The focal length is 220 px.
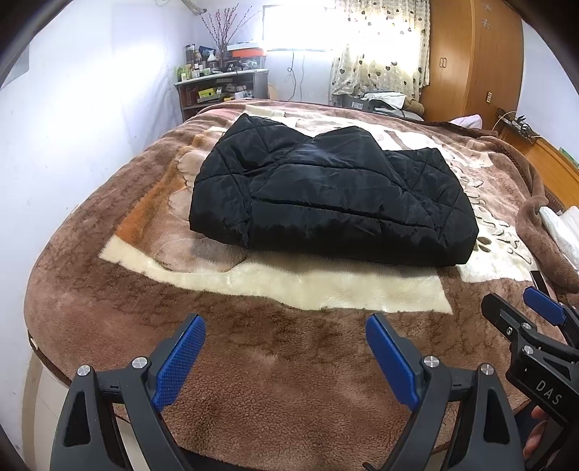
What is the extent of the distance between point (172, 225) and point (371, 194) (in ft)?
0.994

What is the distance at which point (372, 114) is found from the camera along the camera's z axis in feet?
3.318

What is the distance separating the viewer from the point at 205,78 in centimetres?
127.2

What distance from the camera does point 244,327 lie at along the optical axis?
22.0 cm

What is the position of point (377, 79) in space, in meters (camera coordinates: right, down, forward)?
(0.769, -1.495, 1.380)

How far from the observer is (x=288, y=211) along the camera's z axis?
0.220 meters

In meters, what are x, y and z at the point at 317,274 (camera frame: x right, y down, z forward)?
(0.034, 0.025, 0.261)

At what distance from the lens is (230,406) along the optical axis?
0.520 ft

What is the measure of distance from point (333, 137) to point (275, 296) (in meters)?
0.217

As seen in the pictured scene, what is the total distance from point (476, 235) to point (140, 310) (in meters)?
0.457

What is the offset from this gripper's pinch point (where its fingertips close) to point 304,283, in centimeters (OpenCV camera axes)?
(1.9, 0.0, 12.1)

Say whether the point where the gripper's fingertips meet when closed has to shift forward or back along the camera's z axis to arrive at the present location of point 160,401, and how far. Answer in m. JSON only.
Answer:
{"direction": "back", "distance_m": 0.074}

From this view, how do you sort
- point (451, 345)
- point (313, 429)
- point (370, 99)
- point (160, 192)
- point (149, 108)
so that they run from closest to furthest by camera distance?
point (313, 429) < point (451, 345) < point (160, 192) < point (149, 108) < point (370, 99)

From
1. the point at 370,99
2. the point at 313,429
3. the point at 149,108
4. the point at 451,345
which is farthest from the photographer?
the point at 370,99

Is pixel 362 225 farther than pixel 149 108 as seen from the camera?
No

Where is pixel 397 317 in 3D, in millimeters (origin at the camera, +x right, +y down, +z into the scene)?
(127, 75, 230)

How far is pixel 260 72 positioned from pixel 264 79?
11.9cm

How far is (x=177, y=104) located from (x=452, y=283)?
6.695ft

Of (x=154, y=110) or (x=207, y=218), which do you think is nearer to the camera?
(x=207, y=218)

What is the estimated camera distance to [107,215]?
338 millimetres

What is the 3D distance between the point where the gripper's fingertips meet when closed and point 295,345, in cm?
9.9

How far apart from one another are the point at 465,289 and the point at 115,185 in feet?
2.477

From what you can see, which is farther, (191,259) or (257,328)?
(191,259)

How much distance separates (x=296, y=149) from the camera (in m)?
0.259

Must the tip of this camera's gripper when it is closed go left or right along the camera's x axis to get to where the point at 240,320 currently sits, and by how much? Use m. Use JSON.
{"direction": "left", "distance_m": 0.050}

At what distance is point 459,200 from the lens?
9.98 inches

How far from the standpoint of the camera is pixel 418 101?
130.7 cm
